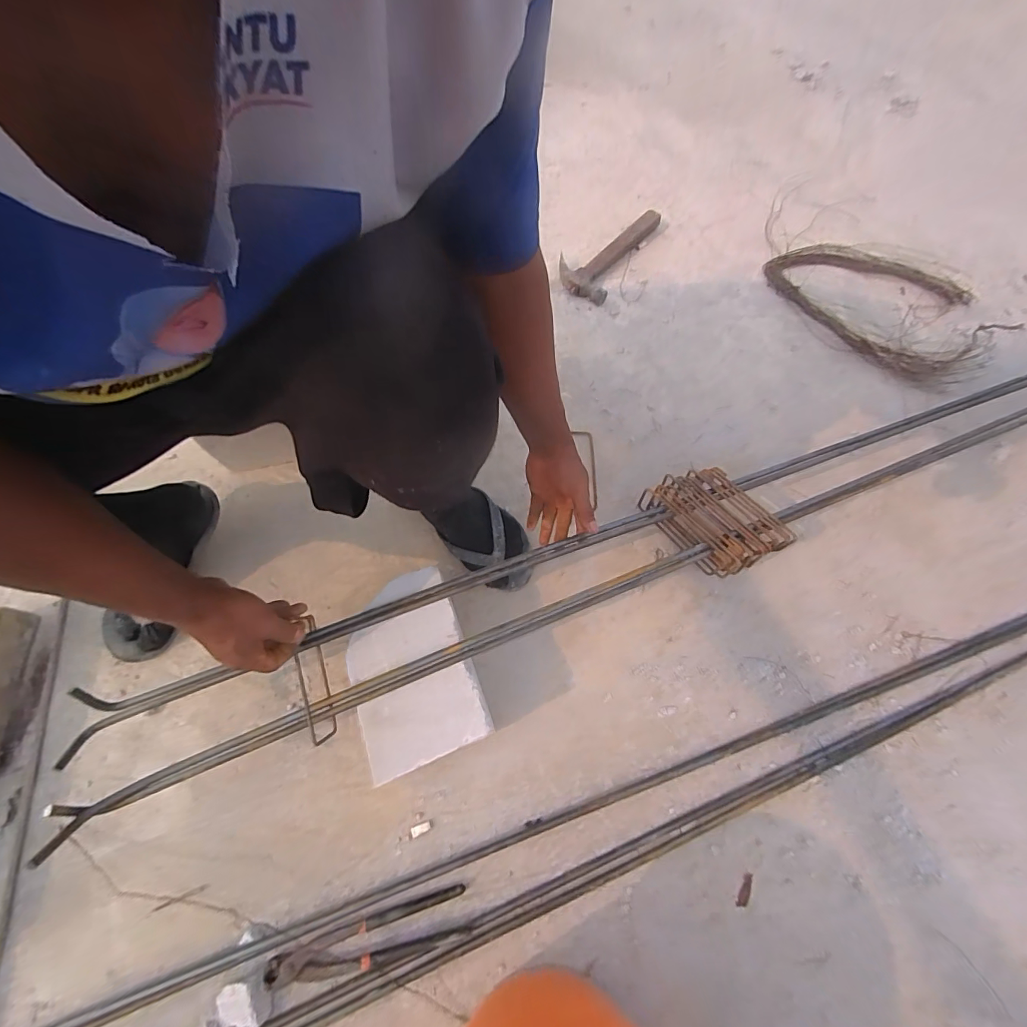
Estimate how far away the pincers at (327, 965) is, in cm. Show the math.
Edge pixels: (265, 967), (463, 892)
Physical size: about 24.5 cm
Size in pixels = sqrt((463 - 265)^2 + (967 - 892)^2) = 212 px
Focal length: about 440 px
Depth = focal length * physical size / size in pixels = 440 * 24.5 / 212 = 50.8 cm
